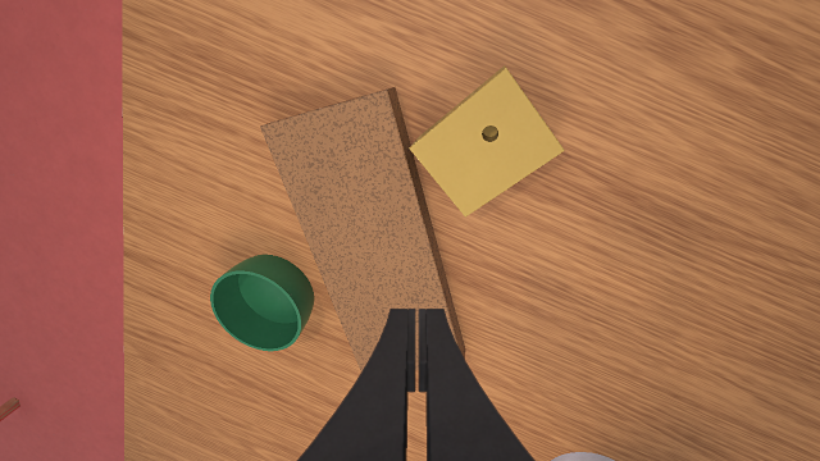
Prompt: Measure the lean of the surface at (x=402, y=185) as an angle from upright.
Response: 90 degrees

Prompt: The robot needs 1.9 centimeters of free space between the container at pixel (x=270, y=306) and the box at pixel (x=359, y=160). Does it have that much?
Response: yes

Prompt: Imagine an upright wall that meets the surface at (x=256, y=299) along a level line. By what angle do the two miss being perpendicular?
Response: 0 degrees

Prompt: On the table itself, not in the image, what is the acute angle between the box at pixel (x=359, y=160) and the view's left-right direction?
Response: 74 degrees

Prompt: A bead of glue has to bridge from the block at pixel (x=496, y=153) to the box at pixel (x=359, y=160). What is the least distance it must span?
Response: 0.7 centimeters

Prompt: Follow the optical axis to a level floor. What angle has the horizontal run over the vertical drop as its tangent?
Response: 28 degrees

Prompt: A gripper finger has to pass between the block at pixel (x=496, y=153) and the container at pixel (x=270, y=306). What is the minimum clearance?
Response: 17.1 centimeters

